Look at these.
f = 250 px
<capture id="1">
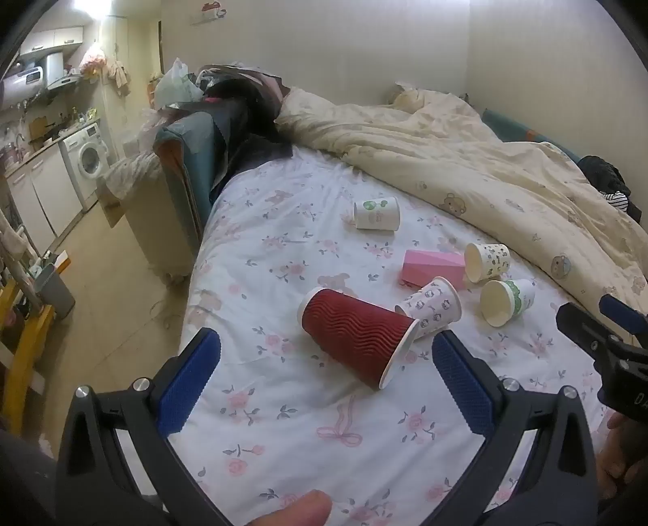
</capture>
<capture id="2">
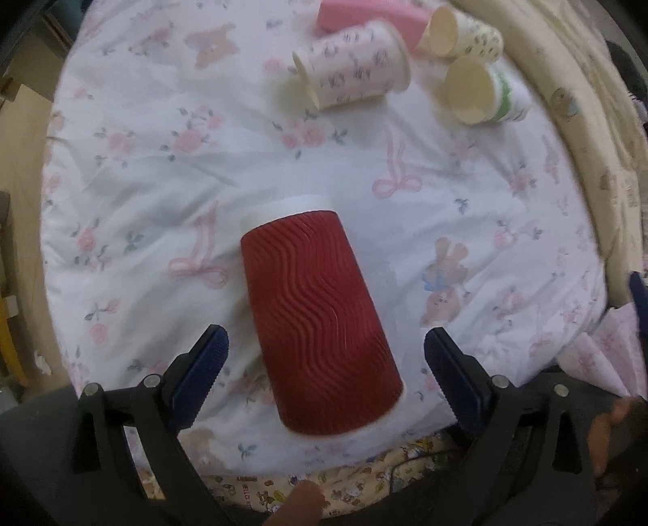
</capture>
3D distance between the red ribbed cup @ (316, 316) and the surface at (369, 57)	0.16 m
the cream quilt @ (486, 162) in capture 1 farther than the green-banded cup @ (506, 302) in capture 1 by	0.38 m
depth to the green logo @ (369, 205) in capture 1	0.45 m
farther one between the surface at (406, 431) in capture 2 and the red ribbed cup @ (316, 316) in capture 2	the surface at (406, 431) in capture 2
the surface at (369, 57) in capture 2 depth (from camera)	0.12 m
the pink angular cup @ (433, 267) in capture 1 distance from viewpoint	0.34 m
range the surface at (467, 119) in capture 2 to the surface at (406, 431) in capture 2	0.31 m
